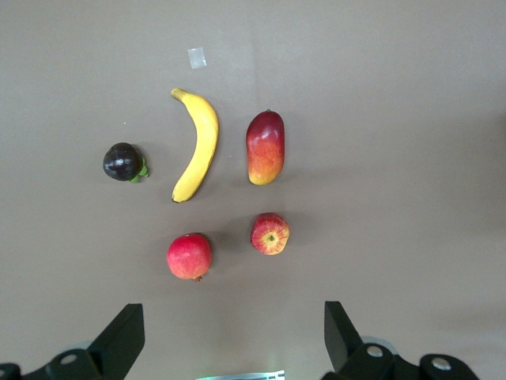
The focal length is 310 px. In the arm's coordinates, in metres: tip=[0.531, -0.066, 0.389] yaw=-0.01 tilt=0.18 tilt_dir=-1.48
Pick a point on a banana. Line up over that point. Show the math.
Banana: at (201, 111)
Where the gripper would land: (244, 169)
Error right in the picture ≈ -0.067 m
Error up in the picture ≈ 0.101 m
Picture right, in the arm's axes = (cos(yaw), sin(yaw)) = (cos(-0.01), sin(-0.01)) = (1.000, -0.010)
Picture up, in the arm's axes = (-sin(yaw), cos(yaw)) = (0.010, 1.000)
Move = error right × picture right + error up × picture up = -0.067 × (1.000, -0.010) + 0.101 × (0.010, 1.000) = (-0.066, 0.102) m
Target = tip + move = (0.531, -0.066) + (-0.066, 0.102) = (0.465, 0.036) m
Length of the move = √((-0.066)² + 0.102²) = 0.121 m
Lined up before moving (within 0.02 m)? 0.121 ≥ 0.02, so no
